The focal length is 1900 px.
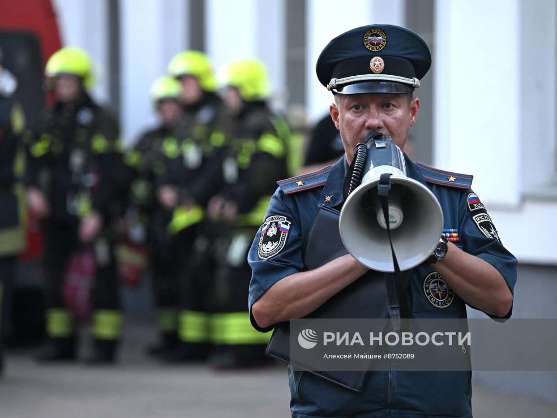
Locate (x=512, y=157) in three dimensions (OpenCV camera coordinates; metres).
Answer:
(1.49, -0.32, 12.11)

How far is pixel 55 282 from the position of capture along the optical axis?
16074 mm

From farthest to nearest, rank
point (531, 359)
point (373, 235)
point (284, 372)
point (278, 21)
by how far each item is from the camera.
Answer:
1. point (278, 21)
2. point (284, 372)
3. point (531, 359)
4. point (373, 235)

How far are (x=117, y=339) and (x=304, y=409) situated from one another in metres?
11.4

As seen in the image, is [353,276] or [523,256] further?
[523,256]

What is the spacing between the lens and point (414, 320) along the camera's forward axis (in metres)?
4.84

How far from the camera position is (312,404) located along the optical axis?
194 inches

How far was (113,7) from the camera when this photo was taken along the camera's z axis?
25.1m

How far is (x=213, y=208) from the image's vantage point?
15550mm

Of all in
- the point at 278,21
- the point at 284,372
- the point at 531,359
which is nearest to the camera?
the point at 531,359

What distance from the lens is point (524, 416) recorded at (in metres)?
11.0

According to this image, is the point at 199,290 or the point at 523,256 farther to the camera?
the point at 199,290

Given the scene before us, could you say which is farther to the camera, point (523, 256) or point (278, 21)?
point (278, 21)

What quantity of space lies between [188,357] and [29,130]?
266 centimetres

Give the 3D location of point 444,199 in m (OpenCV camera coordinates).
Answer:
(0.44, -0.03, 5.06)

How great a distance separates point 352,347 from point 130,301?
1682 centimetres

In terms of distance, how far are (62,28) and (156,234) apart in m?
4.15

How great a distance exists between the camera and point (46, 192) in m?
16.0

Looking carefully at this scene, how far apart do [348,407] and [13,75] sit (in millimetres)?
13999

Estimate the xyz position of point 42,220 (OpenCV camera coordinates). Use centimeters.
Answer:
(-198, 9, 1598)

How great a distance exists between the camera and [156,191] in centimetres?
1732

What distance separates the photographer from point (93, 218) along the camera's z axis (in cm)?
1574

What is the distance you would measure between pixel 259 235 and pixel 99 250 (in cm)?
1095
